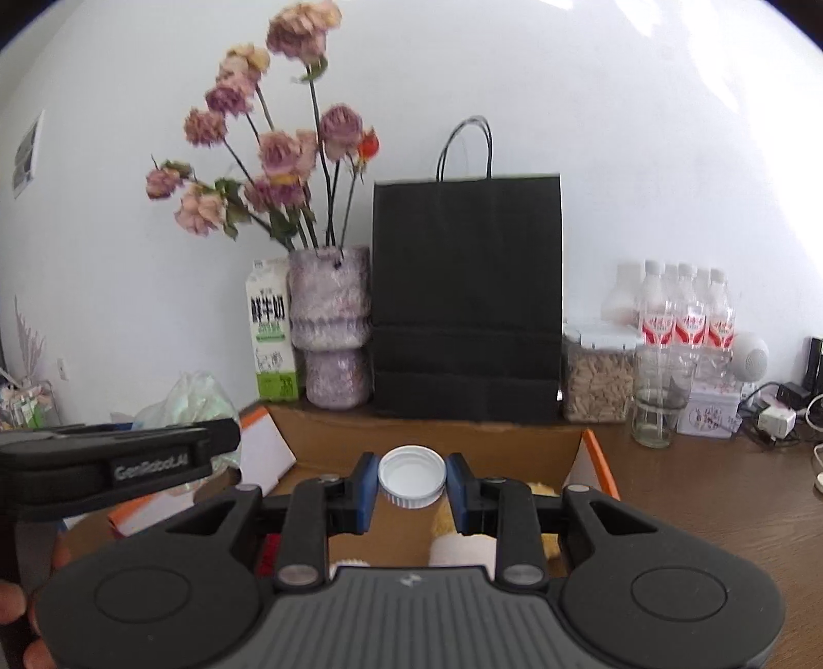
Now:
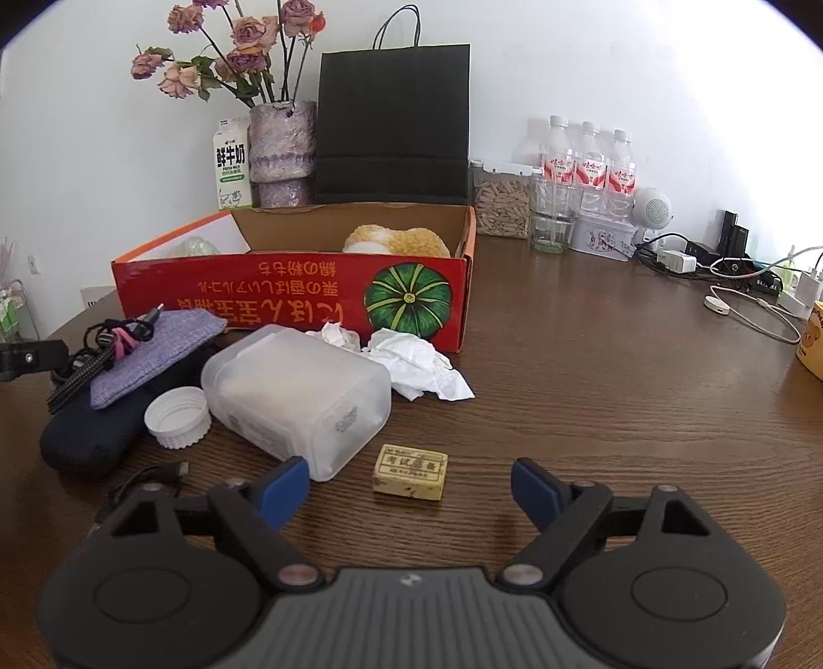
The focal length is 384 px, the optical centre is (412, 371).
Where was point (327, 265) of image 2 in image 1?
hidden
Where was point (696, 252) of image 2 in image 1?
[789, 397]
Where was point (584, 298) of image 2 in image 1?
[713, 536]
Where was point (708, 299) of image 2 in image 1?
[819, 479]
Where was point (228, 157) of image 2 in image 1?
[264, 311]
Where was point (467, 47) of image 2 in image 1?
[556, 179]
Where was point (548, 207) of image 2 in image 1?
[653, 387]
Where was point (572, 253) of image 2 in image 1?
[675, 438]
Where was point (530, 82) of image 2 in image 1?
[617, 215]
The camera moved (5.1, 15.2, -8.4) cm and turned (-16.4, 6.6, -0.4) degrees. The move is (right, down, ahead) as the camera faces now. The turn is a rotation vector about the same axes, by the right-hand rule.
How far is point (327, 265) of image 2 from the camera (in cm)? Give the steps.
In image 1: hidden, so can't triangulate
Estimated depth ~ 24.5 cm
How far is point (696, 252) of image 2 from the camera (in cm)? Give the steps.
In image 1: (789, 397)
Lens distortion: too large to triangulate
Estimated depth ~ 57.0 cm
